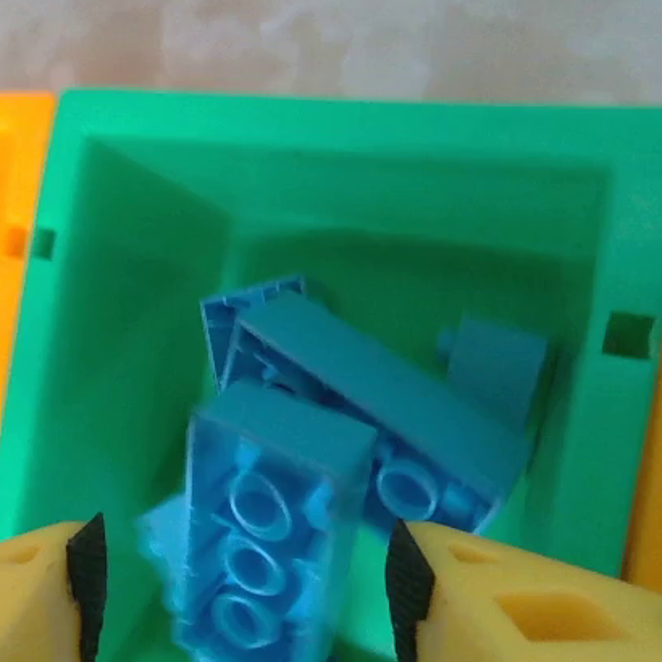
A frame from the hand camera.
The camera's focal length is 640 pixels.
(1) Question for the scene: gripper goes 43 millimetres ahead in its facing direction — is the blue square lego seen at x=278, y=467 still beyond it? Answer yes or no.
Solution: no
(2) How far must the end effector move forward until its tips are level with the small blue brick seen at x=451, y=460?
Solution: 2.8 centimetres
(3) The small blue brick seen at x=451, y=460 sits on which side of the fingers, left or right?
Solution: right
